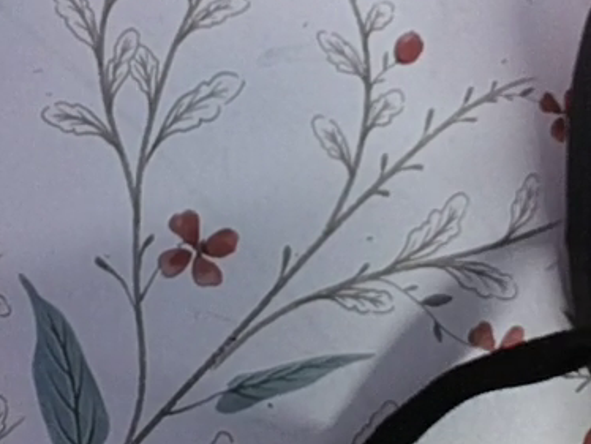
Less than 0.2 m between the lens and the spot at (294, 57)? yes
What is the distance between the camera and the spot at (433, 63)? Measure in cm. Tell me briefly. The distance from the camera to the spot at (433, 63) is 10.5 cm.
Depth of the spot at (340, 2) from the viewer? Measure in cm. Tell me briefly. Relative to the camera, the spot at (340, 2) sits at a depth of 10.3 cm.
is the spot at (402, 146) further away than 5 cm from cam yes
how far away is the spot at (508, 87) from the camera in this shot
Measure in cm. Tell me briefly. The depth of the spot at (508, 87) is 10.6 cm.
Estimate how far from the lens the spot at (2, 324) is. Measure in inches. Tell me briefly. The spot at (2, 324) is at a depth of 3.6 in.
